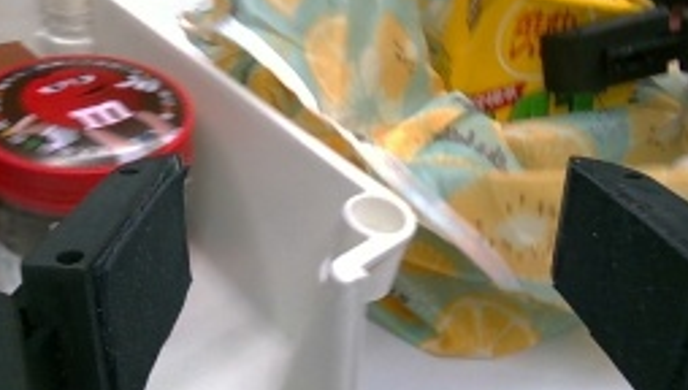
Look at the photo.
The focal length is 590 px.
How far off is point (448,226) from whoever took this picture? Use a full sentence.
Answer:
In camera coordinates, point (448,226) has a depth of 0.180 m.
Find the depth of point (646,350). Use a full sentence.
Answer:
As far as I can tell, point (646,350) is 0.085 m from the camera.
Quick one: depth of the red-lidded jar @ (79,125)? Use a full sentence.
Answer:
The scene depth at the red-lidded jar @ (79,125) is 0.165 m.
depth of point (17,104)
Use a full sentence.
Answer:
The camera's distance to point (17,104) comes out to 0.169 m.
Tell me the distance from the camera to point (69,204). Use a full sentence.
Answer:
Relative to the camera, point (69,204) sits at a depth of 0.160 m.
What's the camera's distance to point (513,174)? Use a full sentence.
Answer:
Point (513,174) is at a depth of 0.195 m.
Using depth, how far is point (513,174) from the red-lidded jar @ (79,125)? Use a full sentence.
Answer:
The 3D distance between point (513,174) and the red-lidded jar @ (79,125) comes to 0.135 m.
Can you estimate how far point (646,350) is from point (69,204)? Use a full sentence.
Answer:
Measured point to point, point (69,204) and point (646,350) are 0.142 m apart.
